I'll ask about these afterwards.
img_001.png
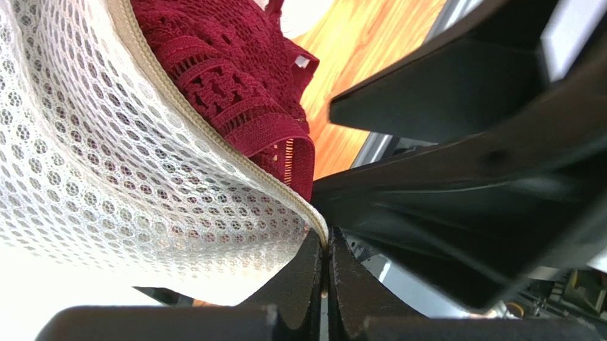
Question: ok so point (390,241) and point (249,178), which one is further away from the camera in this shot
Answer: point (390,241)

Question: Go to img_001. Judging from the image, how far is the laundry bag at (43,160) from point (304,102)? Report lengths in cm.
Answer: 22.2

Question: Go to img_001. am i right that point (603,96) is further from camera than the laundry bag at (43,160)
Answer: No.

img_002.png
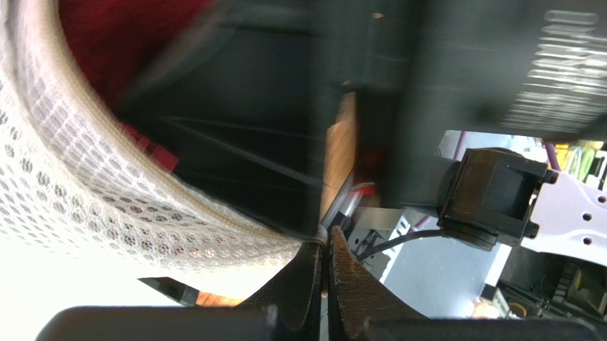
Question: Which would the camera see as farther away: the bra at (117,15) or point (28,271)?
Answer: point (28,271)

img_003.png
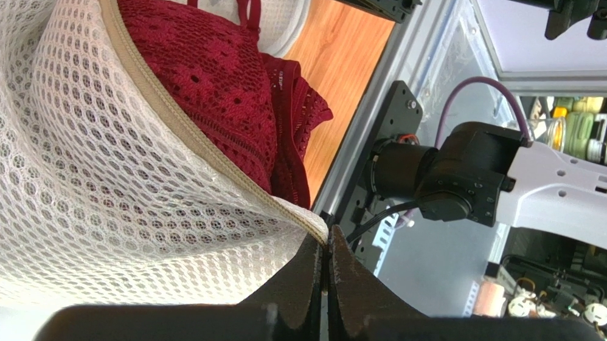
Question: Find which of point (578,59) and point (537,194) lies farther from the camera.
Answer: point (578,59)

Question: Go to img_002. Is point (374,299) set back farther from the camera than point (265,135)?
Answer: No.

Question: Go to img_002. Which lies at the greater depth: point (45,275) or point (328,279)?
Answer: point (45,275)

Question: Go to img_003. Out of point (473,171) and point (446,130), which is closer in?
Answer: point (473,171)

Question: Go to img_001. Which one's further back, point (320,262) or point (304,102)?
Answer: point (304,102)

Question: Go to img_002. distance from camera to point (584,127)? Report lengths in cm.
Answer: 8.6

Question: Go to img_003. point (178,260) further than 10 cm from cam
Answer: Yes.

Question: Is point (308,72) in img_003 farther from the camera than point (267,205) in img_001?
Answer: Yes.

